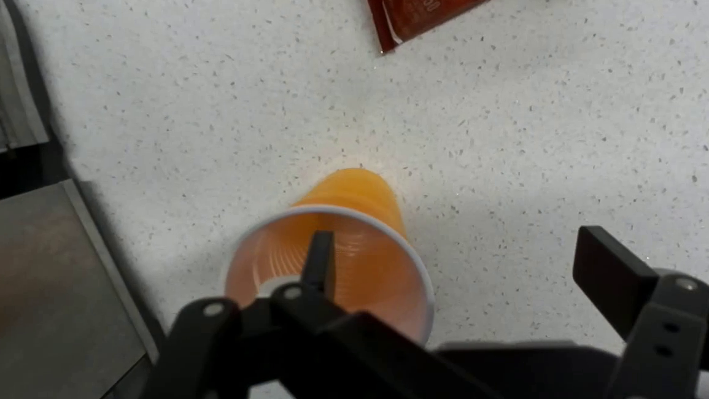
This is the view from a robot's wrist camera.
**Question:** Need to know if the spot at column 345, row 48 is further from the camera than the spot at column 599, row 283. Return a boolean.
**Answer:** True

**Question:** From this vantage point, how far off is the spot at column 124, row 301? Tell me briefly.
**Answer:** Around 11.2 in.

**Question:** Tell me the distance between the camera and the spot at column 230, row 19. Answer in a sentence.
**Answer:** The spot at column 230, row 19 sits about 10.7 in away.

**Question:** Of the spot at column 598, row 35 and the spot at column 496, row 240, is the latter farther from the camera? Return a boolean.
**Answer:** True

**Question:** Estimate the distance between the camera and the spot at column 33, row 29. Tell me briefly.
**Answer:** Roughly 11.2 in from the viewpoint.

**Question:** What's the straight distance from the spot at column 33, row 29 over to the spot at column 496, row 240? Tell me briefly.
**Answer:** Roughly 12.6 in in a straight line.

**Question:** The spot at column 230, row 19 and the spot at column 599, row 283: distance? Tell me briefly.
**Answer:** Approximately 9.5 in.

